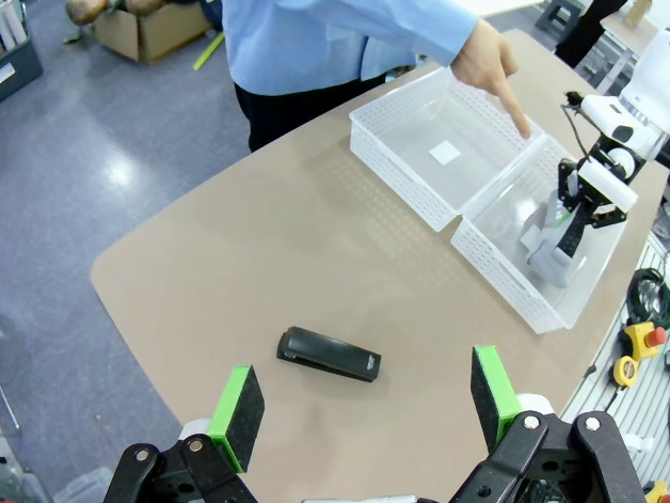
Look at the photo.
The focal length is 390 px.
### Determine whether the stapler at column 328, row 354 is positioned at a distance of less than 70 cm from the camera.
yep

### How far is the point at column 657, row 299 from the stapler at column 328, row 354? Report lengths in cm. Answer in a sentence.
Measured point to point, the point at column 657, row 299 and the stapler at column 328, row 354 are 86.9 cm apart.

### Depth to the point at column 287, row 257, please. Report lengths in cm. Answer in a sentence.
The distance from the camera to the point at column 287, row 257 comes out to 50.8 cm.

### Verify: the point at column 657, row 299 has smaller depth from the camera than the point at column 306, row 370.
nope

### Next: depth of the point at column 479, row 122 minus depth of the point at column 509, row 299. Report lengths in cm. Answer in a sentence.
From the camera, the point at column 479, row 122 is more distant than the point at column 509, row 299 by 16.1 cm.

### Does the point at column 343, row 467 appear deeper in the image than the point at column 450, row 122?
nope

